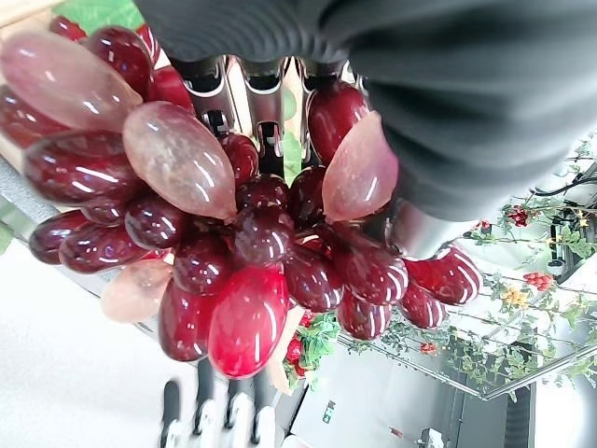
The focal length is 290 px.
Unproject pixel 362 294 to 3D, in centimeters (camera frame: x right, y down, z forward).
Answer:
(1.8, 1.7, 9.3)

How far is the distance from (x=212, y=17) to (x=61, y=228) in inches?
3.58

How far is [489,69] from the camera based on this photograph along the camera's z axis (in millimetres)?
44

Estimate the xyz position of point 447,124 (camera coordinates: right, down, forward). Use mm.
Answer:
(25, -21, 52)

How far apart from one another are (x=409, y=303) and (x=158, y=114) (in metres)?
0.102

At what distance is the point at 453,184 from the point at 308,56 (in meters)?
0.043

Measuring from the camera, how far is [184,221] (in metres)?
0.094

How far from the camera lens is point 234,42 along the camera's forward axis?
0.066 metres

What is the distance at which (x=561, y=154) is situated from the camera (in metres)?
0.055

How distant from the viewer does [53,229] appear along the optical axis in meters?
0.104

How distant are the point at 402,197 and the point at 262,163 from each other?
7.3 centimetres

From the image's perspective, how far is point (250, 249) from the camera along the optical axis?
3.32 inches

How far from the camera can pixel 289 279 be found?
9.7 centimetres

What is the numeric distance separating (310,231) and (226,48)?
0.196 feet

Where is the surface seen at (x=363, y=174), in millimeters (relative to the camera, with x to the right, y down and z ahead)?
(17, -19, 84)

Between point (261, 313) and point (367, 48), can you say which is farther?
point (261, 313)

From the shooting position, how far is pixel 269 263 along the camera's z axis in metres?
0.089

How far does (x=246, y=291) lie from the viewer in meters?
0.089

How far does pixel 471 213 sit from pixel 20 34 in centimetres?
12.2

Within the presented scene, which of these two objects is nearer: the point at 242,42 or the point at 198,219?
the point at 242,42
